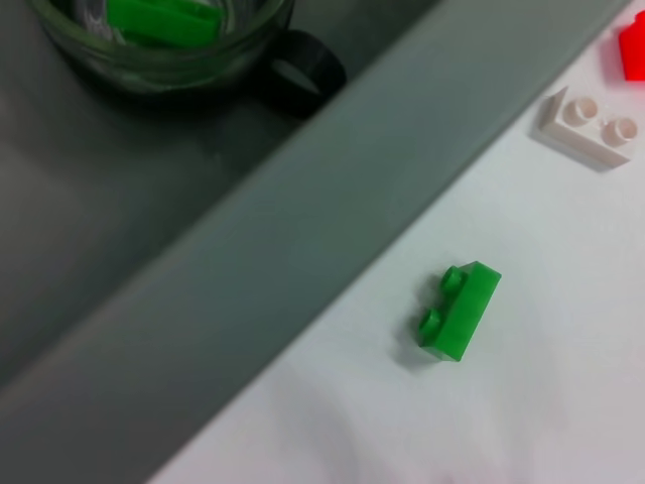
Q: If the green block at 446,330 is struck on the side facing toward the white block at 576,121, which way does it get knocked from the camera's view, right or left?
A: left
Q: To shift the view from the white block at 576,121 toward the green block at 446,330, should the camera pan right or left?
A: left
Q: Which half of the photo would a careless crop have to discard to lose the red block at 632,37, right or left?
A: right
